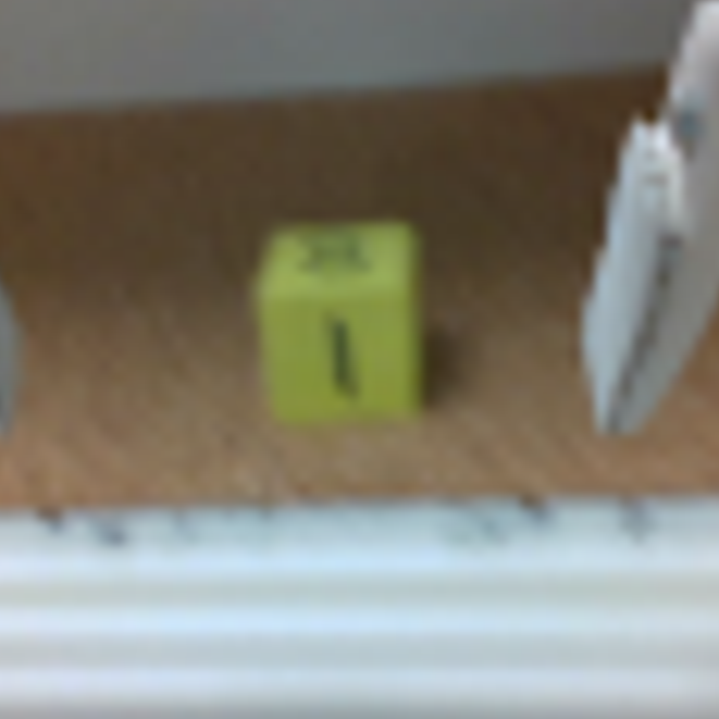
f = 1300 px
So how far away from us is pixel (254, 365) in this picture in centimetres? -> 32.5 centimetres.
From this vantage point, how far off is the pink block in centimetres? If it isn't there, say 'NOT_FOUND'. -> NOT_FOUND
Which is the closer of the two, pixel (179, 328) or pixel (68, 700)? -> Pixel (68, 700).
